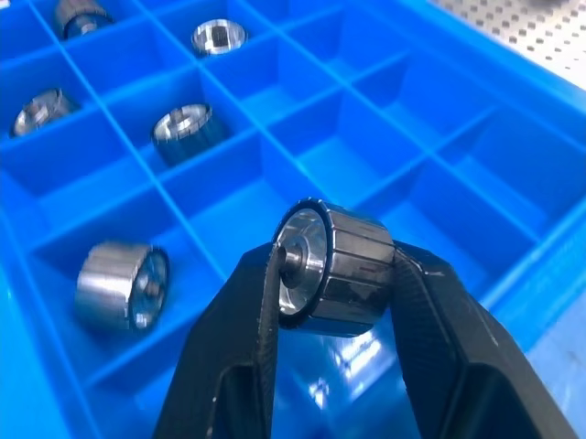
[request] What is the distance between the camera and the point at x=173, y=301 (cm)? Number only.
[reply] 15.3
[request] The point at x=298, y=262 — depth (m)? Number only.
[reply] 0.091
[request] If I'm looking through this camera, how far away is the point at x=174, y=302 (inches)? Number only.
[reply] 6.0
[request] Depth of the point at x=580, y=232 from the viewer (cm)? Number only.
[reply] 11.9
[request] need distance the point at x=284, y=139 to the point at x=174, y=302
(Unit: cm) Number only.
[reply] 9.2
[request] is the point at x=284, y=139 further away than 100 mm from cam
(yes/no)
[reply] yes
